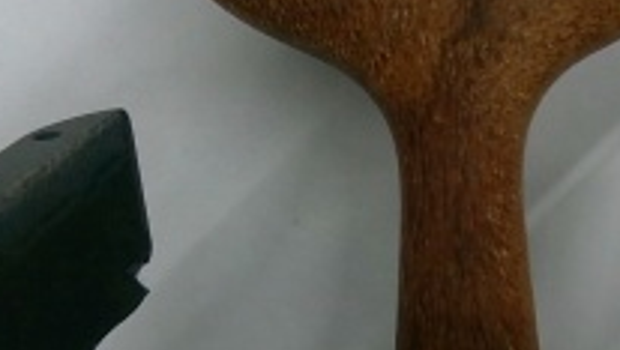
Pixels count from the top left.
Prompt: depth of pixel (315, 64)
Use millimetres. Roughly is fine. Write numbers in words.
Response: One hundred twenty-one millimetres

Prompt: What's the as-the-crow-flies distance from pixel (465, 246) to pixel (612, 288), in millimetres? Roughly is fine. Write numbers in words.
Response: Fifty-two millimetres

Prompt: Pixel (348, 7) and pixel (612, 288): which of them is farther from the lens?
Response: Pixel (612, 288)

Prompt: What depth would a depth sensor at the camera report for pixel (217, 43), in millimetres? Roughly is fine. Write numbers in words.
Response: One hundred twenty-five millimetres

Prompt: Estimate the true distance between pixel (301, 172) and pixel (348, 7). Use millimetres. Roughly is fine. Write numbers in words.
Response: Forty-eight millimetres

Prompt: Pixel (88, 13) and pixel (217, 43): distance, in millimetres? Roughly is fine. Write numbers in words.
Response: Twenty-five millimetres

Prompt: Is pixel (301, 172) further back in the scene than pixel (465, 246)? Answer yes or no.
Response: Yes

